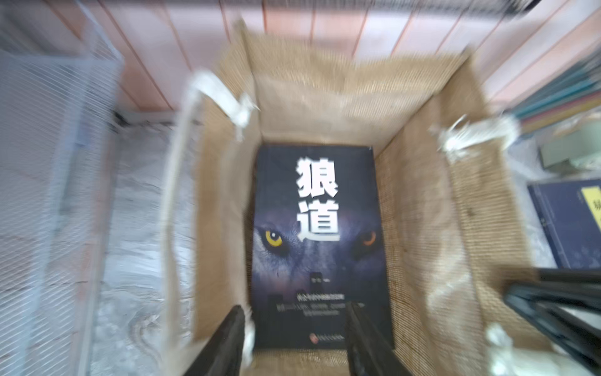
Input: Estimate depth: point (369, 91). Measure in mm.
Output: Looks like 175 mm.
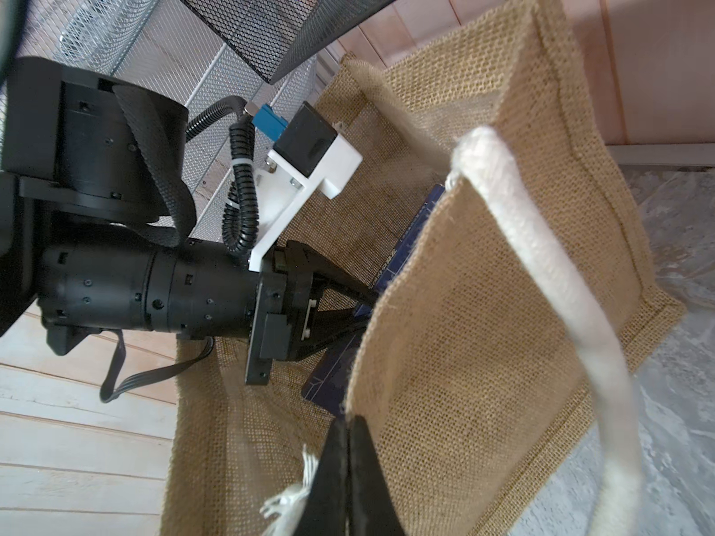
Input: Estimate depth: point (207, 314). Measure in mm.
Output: Looks like 155 mm.
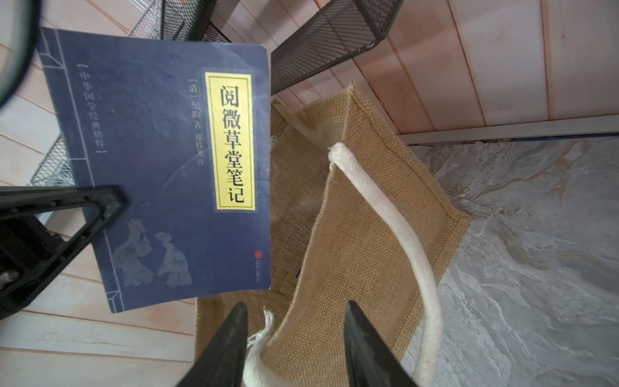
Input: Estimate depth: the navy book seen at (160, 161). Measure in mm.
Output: Looks like 138 mm.
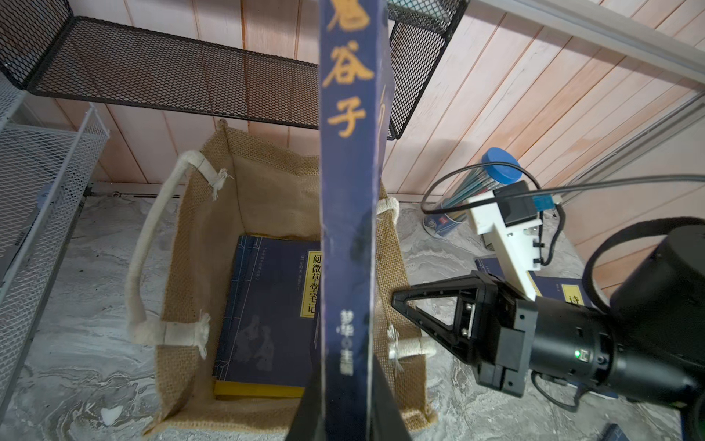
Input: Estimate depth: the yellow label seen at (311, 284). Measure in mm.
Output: Looks like 374 mm.
